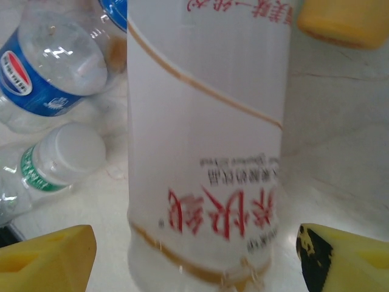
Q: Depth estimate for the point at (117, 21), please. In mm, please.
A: 118 mm
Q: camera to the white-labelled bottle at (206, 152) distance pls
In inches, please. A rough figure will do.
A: 3 in
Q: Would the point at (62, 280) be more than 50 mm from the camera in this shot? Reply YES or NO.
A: YES
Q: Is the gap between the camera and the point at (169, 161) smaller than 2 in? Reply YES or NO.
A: NO
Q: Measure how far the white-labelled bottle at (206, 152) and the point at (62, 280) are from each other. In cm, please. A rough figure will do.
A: 6 cm
